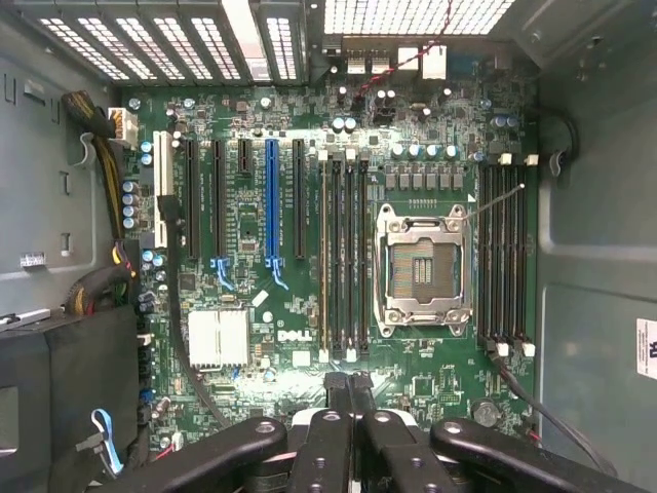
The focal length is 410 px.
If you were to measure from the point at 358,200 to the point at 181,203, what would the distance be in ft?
0.451

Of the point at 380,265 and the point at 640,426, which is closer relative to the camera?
the point at 640,426

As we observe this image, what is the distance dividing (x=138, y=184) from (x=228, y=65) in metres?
0.115

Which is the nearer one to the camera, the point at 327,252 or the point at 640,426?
the point at 640,426

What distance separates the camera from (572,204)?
0.284 metres

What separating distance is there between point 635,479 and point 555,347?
0.308ft

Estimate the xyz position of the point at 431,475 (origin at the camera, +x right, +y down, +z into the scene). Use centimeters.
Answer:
(2.1, 4.4, 7.9)

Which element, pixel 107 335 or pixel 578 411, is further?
pixel 578 411

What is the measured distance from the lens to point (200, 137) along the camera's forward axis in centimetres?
31.1

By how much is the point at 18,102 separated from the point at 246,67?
0.136 m

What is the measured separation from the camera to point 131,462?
0.294 metres

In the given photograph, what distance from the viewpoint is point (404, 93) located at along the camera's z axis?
1.029ft

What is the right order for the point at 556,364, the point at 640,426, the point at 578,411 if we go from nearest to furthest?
the point at 640,426 → the point at 578,411 → the point at 556,364

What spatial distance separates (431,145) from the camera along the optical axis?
0.307 metres

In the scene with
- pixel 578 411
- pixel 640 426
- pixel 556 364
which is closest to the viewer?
pixel 640 426

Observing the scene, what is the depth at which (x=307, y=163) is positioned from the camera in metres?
0.313

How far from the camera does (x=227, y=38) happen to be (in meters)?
0.238

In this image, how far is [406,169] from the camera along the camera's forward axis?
12.38 inches

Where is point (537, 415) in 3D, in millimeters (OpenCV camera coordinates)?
(167, 131, 319)

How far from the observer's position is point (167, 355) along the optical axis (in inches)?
12.46

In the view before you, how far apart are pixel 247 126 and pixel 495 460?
0.282 meters

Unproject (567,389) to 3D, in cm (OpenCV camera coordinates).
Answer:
(17.1, 9.9, 28.6)

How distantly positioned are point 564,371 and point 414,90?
23.5cm
